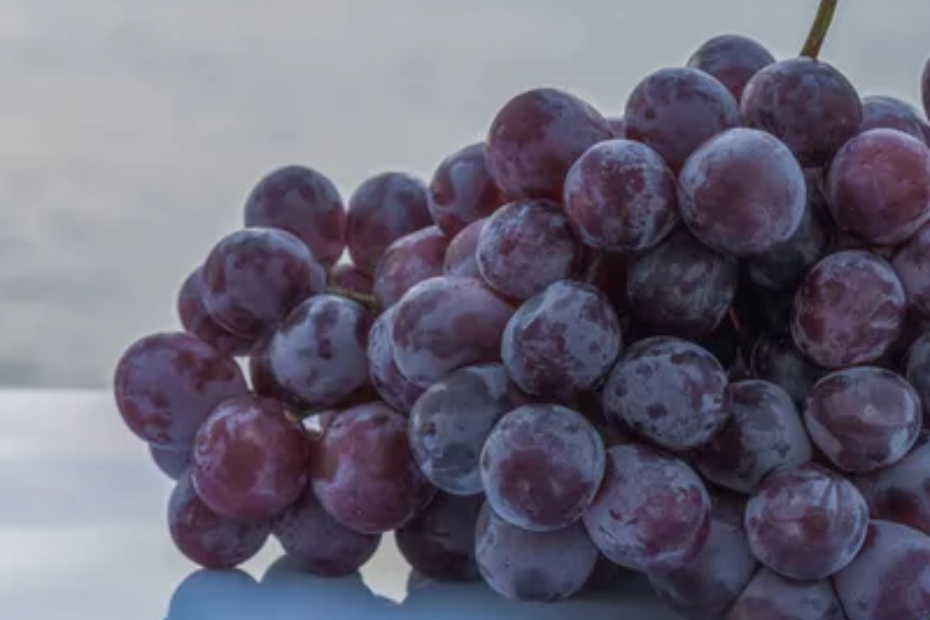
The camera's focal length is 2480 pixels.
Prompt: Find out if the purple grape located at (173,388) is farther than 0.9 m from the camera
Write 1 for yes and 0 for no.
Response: 0

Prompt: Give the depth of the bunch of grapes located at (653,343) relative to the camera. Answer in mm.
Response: 443 mm.

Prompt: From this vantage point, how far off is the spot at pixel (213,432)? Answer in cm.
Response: 47.5 cm.

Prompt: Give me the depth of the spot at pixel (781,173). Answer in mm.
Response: 437 mm.

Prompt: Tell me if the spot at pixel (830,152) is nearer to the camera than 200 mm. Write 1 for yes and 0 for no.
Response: 0

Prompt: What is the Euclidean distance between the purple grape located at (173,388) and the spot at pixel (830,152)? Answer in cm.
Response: 13.6 cm.

